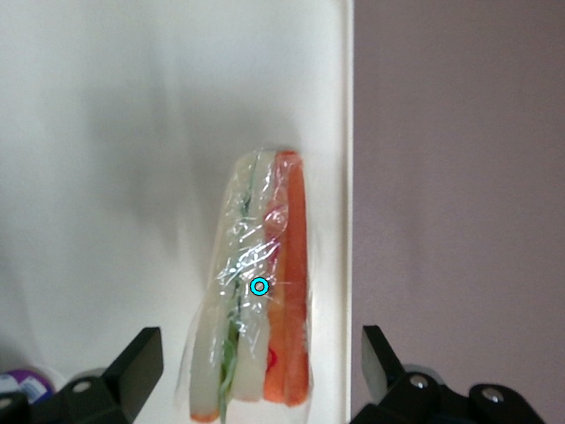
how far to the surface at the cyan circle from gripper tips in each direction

3 millimetres left, 16 millimetres up and 11 millimetres forward.

